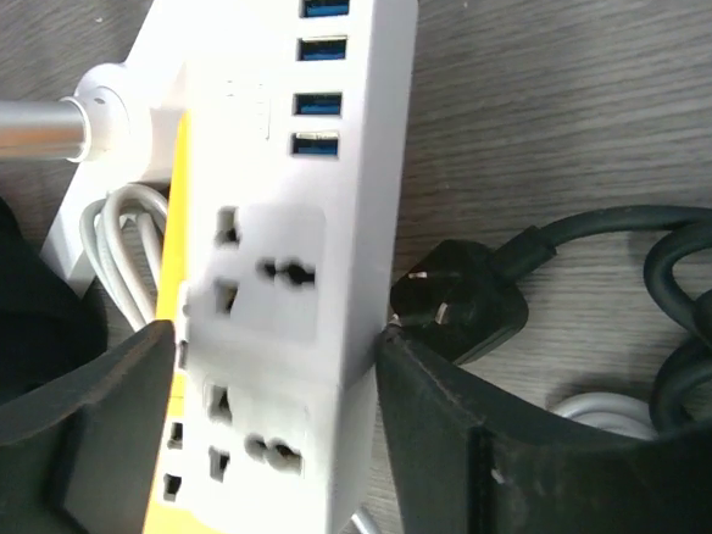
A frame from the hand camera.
### Could you estimate how far the white power strip at (305, 35) is from the fingertips of the gripper in centimeters? No need to be exact. Number only.
8

